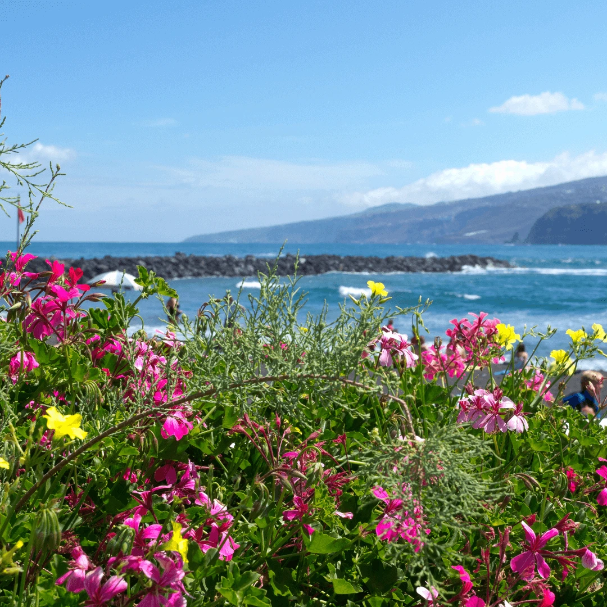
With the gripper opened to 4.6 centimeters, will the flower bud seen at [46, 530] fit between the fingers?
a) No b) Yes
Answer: b) Yes
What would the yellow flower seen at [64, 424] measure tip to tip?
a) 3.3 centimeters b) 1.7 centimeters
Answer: a) 3.3 centimeters
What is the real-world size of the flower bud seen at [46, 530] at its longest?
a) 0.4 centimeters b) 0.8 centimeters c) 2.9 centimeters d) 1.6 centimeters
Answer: c) 2.9 centimeters
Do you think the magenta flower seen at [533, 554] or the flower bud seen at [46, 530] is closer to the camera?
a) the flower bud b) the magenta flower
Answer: a) the flower bud
